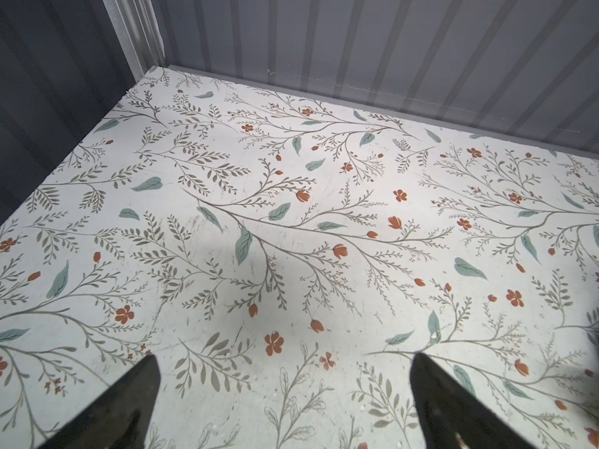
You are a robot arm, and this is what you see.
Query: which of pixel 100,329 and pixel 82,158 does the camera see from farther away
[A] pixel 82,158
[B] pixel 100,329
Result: A
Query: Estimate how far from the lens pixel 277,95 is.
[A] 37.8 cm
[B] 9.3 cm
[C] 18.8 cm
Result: A
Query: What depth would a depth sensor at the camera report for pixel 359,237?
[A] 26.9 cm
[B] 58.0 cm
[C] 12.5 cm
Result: A
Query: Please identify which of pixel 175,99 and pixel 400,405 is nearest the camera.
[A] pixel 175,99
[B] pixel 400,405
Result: B
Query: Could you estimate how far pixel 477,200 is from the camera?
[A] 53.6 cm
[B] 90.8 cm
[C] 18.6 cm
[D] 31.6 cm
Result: D
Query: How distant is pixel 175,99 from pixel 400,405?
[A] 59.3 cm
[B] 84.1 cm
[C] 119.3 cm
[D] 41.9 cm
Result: D
